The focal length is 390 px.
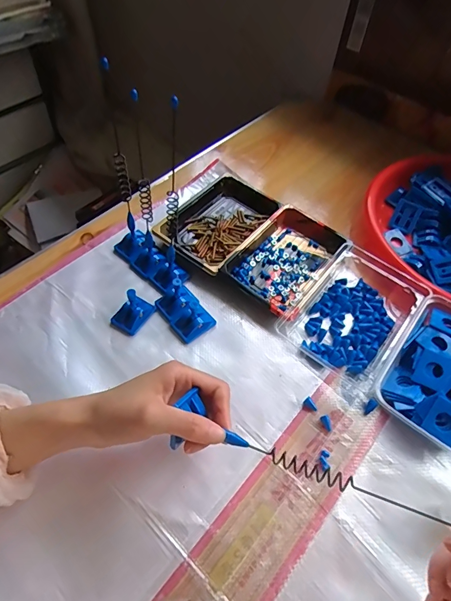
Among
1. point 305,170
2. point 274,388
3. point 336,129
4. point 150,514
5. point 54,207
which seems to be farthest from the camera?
point 54,207

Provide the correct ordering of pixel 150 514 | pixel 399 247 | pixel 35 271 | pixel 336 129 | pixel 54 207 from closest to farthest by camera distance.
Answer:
1. pixel 150 514
2. pixel 35 271
3. pixel 399 247
4. pixel 336 129
5. pixel 54 207

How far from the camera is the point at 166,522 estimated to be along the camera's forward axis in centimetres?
34.3

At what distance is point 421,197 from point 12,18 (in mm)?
947

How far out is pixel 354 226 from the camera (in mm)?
577

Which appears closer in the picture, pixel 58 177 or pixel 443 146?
pixel 443 146

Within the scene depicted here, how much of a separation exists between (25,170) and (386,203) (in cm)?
102.0

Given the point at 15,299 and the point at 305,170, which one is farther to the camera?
the point at 305,170

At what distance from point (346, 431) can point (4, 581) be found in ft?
1.06

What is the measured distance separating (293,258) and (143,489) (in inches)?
12.95

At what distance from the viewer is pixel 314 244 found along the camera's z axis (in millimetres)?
544

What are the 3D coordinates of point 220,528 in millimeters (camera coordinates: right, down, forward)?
(-4, 199, 343)

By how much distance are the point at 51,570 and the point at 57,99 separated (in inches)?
44.89

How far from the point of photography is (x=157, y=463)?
1.214ft

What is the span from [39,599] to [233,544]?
158 mm

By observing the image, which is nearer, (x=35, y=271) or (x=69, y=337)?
(x=69, y=337)

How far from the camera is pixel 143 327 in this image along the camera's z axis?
1.477ft

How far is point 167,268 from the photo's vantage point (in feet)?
1.59

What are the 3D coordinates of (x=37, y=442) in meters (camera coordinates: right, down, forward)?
(-0.151, 0.115, 0.316)

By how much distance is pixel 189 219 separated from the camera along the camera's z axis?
0.55 meters

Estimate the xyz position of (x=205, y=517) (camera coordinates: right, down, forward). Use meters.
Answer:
(-0.018, 0.193, 0.348)

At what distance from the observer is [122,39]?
3.461 ft

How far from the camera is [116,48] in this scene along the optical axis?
1.06 metres
